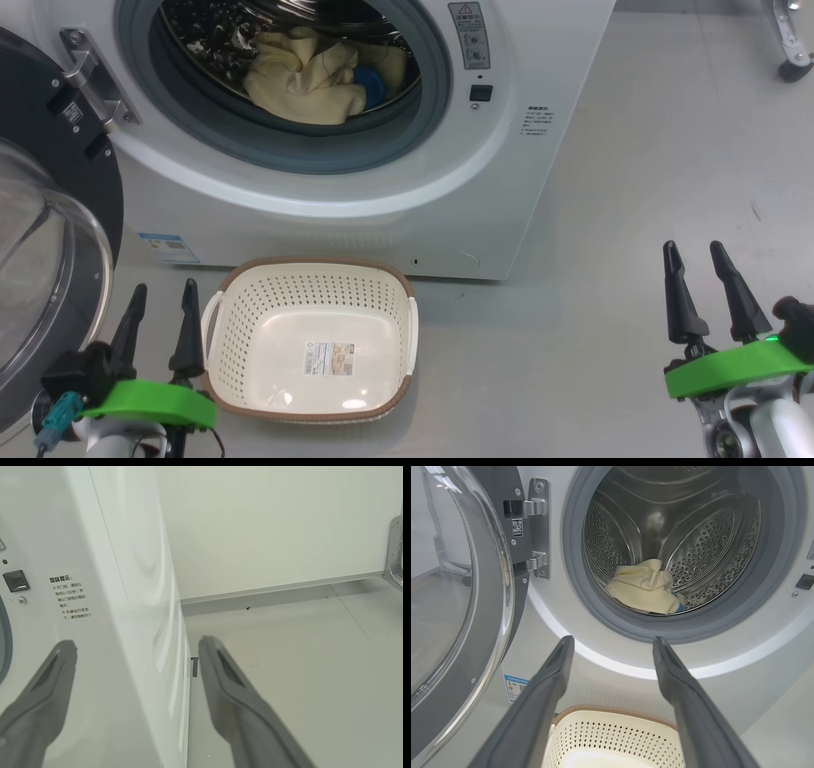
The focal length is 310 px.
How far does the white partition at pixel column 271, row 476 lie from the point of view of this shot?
around 0.812 meters
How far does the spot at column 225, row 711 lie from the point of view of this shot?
around 0.089 meters
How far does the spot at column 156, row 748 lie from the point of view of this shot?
around 0.400 meters
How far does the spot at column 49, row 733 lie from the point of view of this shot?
around 0.077 meters
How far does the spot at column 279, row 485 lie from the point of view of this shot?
around 0.827 meters
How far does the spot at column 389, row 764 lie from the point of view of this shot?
around 0.610 meters
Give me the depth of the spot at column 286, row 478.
around 0.819 meters
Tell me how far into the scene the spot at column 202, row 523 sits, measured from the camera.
around 0.858 meters
